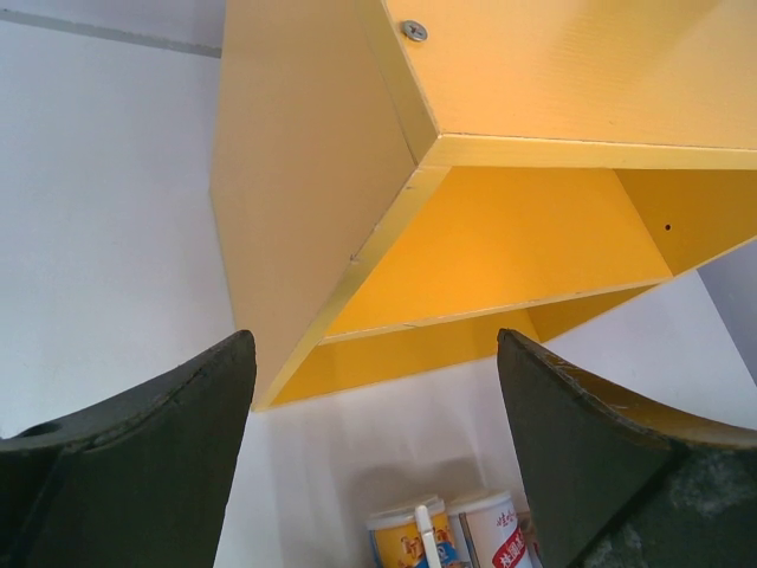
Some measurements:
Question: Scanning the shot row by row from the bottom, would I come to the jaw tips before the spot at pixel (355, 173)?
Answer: Yes.

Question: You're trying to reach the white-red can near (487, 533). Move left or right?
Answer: The answer is right.

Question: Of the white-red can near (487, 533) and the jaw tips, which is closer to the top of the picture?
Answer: The jaw tips are closer to the top edge than the white-red can near (487, 533).

